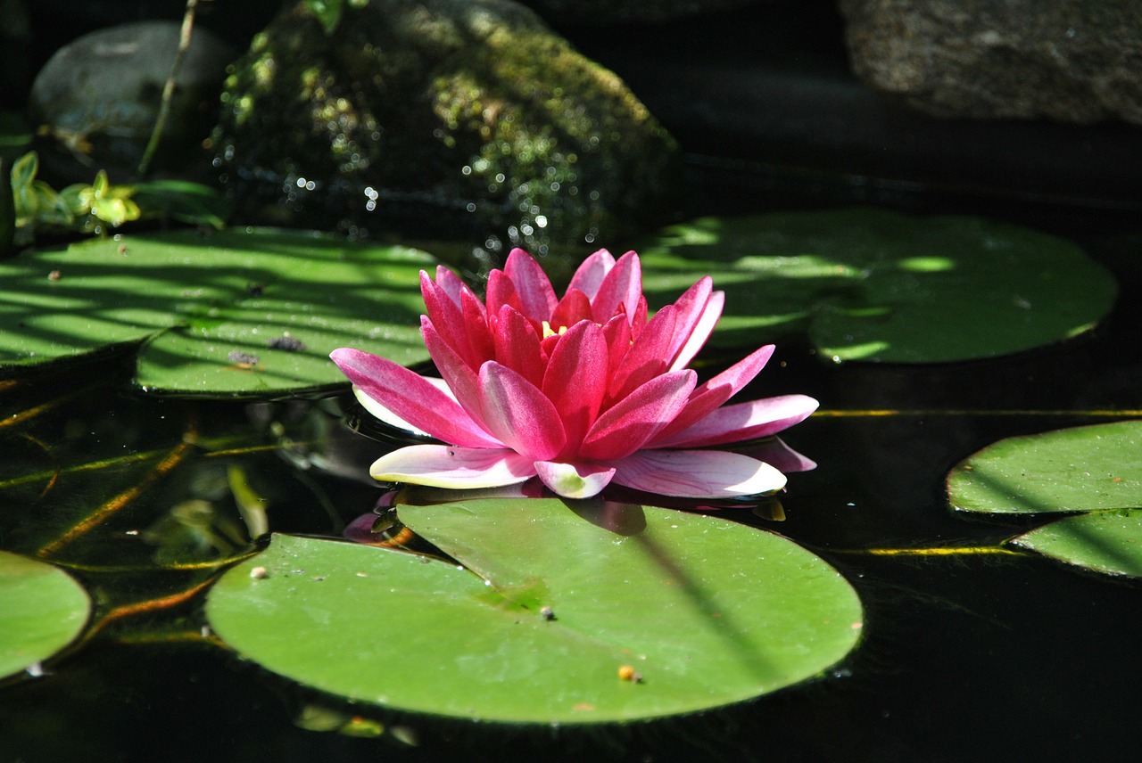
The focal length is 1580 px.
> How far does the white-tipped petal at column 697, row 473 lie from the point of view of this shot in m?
0.403
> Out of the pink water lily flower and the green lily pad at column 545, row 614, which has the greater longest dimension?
green lily pad
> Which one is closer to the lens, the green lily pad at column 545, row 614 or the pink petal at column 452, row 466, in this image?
green lily pad
